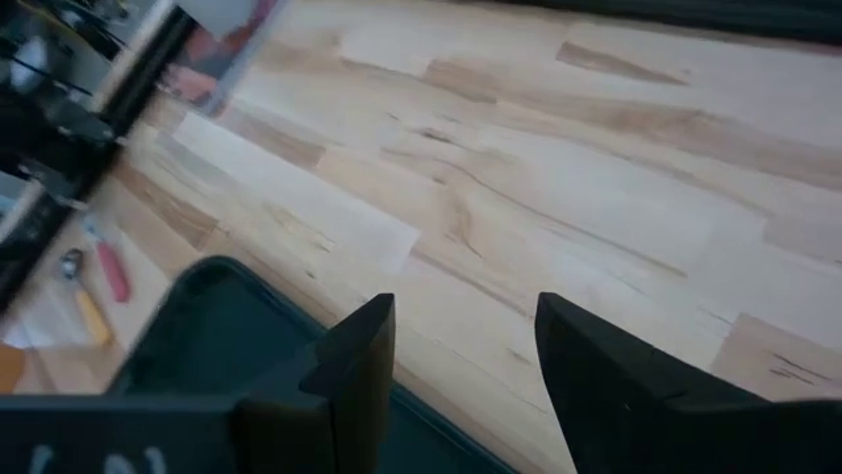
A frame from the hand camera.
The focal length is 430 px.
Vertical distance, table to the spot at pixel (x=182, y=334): 0 inches
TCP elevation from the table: 8 inches
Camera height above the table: 12 inches
